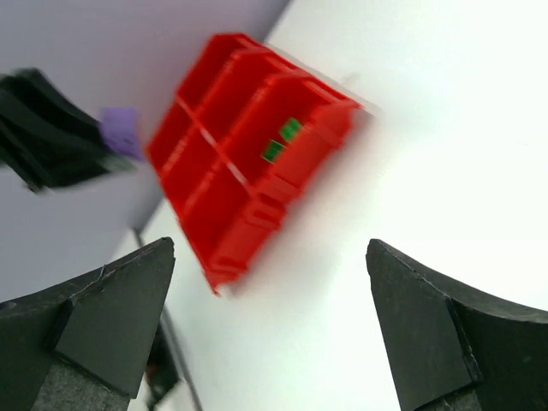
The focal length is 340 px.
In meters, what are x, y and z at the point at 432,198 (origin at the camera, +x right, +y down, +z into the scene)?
(0.169, -0.006, 0.372)

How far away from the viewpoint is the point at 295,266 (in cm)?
47.0

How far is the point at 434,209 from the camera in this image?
1.205 feet

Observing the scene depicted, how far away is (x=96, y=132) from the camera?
1.129 feet

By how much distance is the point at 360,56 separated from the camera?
0.49 m

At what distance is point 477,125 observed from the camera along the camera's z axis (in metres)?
0.36

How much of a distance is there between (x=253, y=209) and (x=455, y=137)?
25.7 centimetres

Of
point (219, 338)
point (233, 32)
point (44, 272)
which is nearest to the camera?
point (219, 338)

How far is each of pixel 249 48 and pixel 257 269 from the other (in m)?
0.39

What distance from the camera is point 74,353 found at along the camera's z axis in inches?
3.12

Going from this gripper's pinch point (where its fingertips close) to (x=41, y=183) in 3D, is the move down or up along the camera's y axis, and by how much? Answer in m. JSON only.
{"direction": "up", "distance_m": 0.039}

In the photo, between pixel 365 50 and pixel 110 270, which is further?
pixel 365 50

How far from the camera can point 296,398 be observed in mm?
416

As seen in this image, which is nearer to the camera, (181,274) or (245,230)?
(245,230)

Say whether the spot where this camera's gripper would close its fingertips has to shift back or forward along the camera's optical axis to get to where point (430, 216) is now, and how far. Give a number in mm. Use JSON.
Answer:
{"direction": "forward", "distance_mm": 219}

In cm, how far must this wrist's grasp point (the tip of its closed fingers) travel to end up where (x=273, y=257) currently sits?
35.7

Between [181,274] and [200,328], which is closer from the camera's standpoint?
[200,328]

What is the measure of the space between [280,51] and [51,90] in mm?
403

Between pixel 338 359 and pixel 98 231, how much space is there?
0.63 metres

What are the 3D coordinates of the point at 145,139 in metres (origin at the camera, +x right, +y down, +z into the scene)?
(-0.284, -0.134, 0.704)

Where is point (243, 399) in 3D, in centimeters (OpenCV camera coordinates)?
(-5.3, 27.5, 46.9)

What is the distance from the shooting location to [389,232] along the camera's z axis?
39.4 centimetres

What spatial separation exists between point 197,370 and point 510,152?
1.749 ft

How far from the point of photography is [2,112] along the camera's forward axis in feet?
0.93

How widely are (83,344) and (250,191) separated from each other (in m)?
0.36

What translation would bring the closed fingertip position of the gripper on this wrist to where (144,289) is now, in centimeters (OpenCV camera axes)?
(-4.3, 1.2, -3.1)

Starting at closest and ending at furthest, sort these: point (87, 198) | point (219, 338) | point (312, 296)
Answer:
point (312, 296) < point (219, 338) < point (87, 198)
